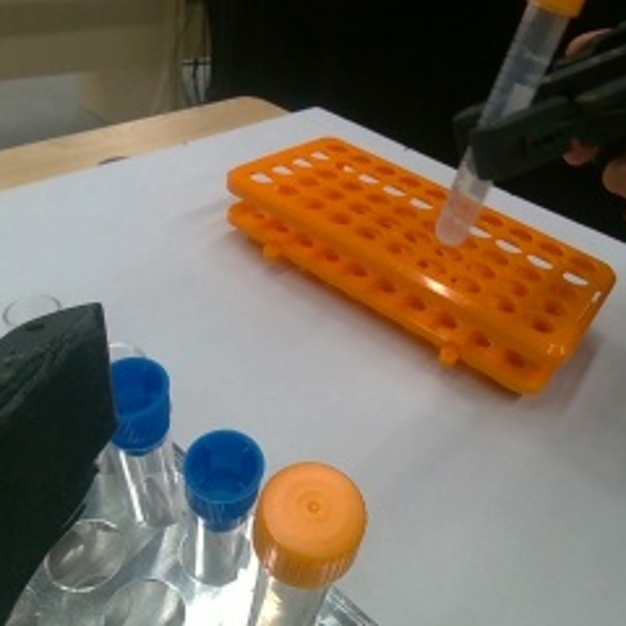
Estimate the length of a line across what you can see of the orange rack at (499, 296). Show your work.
Physical size ≈ 23.8 cm
Edge pixels: (229, 175), (579, 338)
Size in the image = √((579 − 229)² + (338 − 175)²) = 386 px
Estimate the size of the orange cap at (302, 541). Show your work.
Physical size ≈ 2.2 cm
Edge pixels: (288, 584), (327, 467)
Size in the image = √((327 − 288)² + (584 − 467)²) = 123 px
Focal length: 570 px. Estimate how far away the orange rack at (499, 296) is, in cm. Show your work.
Distance from the camera = focal length × physical size / size in the image = 570 × 23.8 / 386 = 35.1 cm
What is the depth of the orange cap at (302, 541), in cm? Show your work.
Distance from the camera = focal length × physical size / size in the image = 570 × 2.2 / 123 = 10.2 cm
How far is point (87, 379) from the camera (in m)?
0.078
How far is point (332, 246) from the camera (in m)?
0.351
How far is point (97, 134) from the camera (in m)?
0.546
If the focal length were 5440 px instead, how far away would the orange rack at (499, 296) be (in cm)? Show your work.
Distance from the camera = focal length × physical size / size in the image = 5440 × 23.8 / 386 = 335.4 cm
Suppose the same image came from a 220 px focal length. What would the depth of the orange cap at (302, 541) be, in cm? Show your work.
Distance from the camera = focal length × physical size / size in the image = 220 × 2.2 / 123 = 3.9 cm
